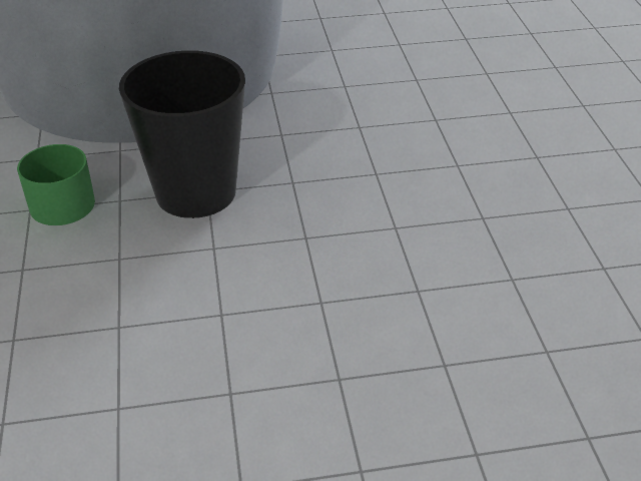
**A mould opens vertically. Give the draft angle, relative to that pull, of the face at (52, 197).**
0 deg

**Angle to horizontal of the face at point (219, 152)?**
82 deg

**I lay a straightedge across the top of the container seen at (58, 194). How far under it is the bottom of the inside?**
1.1 inches

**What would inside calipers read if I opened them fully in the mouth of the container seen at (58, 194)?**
1.5 inches

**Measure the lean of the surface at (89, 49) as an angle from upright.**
2 deg

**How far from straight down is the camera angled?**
49 deg

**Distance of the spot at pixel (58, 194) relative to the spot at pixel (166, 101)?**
3.5 inches

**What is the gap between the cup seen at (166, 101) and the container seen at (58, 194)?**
1.3 inches

